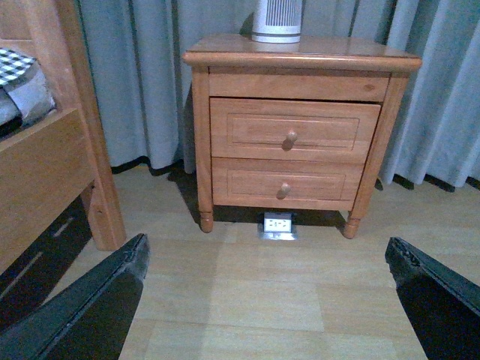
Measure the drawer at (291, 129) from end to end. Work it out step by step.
True span ≈ 35.5 cm
Edges: (211, 126), (372, 134)
Apparent span = √((372 - 211)² + (134 - 126)²) = 161 px
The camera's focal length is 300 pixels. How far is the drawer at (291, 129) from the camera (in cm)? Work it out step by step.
Distance from the camera = focal length × true span / apparent span = 300 × 35.5 / 161 = 66.1 cm
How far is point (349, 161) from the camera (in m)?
0.691
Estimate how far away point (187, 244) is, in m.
0.835
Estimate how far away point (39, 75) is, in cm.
51.3
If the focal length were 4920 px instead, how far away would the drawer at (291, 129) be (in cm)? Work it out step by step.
Distance from the camera = focal length × true span / apparent span = 4920 × 35.5 / 161 = 1084.8 cm
